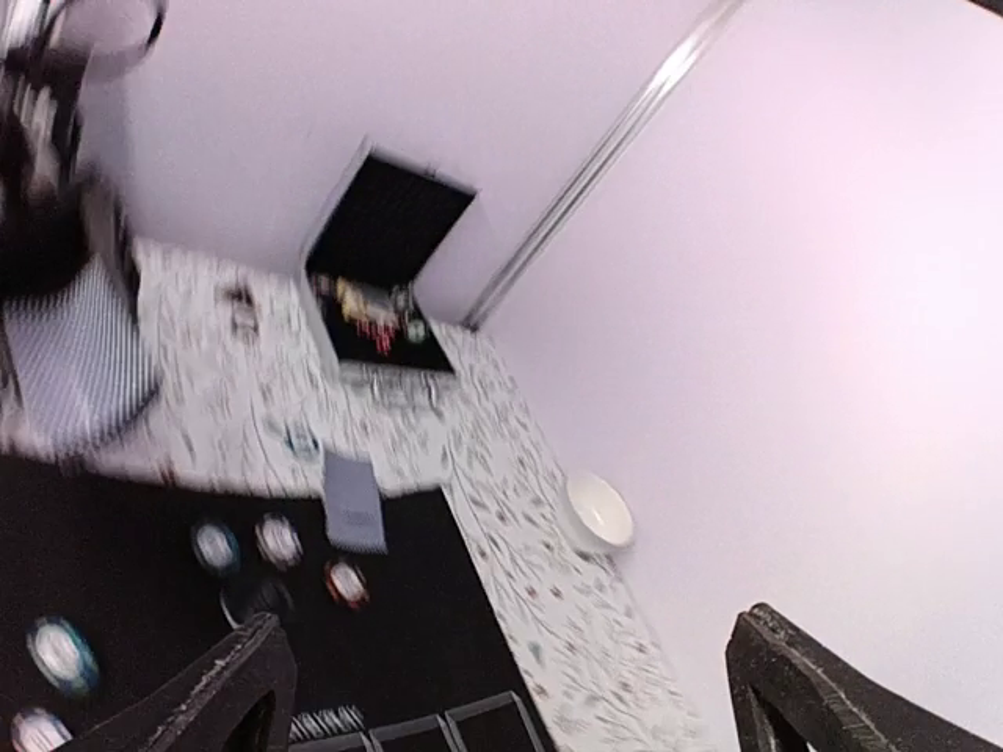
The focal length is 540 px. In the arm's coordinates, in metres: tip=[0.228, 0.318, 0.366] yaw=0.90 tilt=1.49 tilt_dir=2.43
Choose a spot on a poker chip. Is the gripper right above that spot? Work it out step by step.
Poker chip: at (276, 536)
Where the gripper would land: below the picture
Gap right in the picture ≈ -0.058 m
Gap up in the picture ≈ 0.259 m
Picture right, in the arm's axes = (cos(yaw), sin(yaw)) = (cos(0.90), sin(0.90)) = (0.622, 0.783)
Picture up, in the arm's axes = (-sin(yaw), cos(yaw)) = (-0.783, 0.622)
Move = gap right × picture right + gap up × picture up = -0.058 × (0.622, 0.783) + 0.259 × (-0.783, 0.622) = (-0.239, 0.116) m
Goal = tip + move = (0.228, 0.318) + (-0.239, 0.116) = (-0.011, 0.434) m
Length of the move = √((-0.239)² + 0.116²) = 0.266 m
Lined up (within 0.02 m)? 0.266 ≥ 0.02, so no
